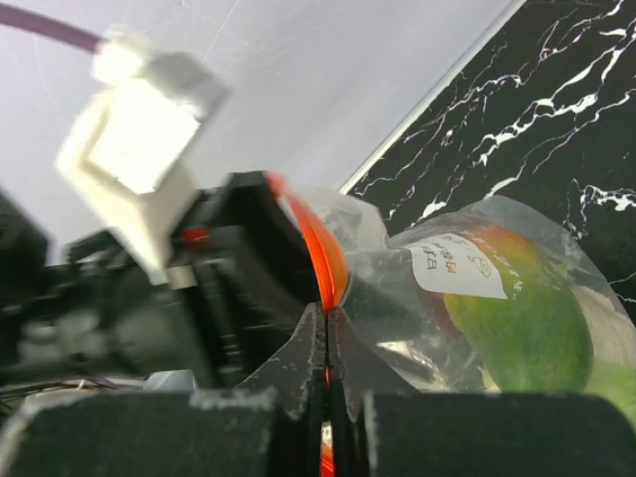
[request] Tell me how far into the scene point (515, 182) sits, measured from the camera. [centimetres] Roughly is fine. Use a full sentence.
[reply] The z-distance from the camera to point (515, 182) is 40 cm.
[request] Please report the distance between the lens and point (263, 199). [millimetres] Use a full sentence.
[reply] From where the picture was taken, point (263, 199) is about 190 mm away.
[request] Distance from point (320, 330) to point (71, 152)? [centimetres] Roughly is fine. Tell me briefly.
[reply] Straight-line distance, point (71, 152) to point (320, 330): 9 cm.
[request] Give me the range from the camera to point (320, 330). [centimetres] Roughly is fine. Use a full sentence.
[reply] The z-distance from the camera to point (320, 330) is 12 cm.
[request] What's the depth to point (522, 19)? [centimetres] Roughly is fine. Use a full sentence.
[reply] The distance between the lens and point (522, 19) is 44 cm.
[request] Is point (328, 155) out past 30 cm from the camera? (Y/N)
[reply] Y
